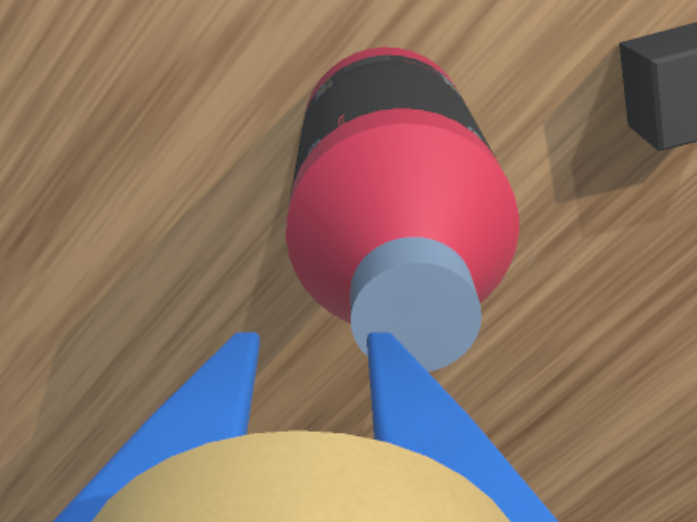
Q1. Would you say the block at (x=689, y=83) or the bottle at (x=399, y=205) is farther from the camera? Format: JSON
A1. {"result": "block"}

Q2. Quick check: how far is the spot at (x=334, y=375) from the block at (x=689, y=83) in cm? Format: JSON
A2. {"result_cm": 20.1}

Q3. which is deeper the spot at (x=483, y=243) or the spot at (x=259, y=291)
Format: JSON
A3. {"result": "spot at (x=259, y=291)"}

